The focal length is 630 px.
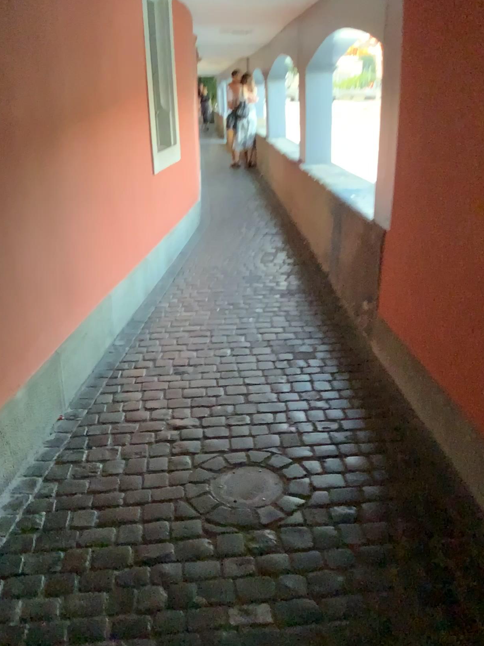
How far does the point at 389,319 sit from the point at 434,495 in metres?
1.13

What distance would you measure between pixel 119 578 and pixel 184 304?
2.39 metres

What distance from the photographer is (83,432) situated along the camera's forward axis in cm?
258

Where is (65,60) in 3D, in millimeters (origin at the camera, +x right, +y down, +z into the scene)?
(-763, -1135, 2755)

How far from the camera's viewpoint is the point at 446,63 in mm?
2249

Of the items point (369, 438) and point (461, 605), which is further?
point (369, 438)

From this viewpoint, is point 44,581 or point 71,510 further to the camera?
point 71,510

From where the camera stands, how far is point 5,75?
2185mm

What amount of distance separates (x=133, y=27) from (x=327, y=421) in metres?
2.80

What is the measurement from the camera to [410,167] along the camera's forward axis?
2699 millimetres

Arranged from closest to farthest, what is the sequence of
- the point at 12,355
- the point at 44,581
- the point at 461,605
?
the point at 461,605 → the point at 44,581 → the point at 12,355

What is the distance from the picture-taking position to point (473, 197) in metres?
2.07

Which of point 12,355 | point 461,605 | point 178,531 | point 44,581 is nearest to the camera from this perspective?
point 461,605

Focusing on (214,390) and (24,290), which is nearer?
(24,290)

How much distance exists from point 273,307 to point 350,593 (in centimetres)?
238

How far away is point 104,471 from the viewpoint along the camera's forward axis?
2.32 metres

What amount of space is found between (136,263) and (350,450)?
219cm

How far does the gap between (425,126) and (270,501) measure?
5.16ft

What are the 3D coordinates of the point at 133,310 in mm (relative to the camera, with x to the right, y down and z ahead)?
(-670, -76, 3932)

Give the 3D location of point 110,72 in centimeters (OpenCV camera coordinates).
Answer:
(-71, -136, 344)

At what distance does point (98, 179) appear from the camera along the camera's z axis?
326cm

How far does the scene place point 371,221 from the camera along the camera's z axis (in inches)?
146

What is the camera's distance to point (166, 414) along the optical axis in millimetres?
2710
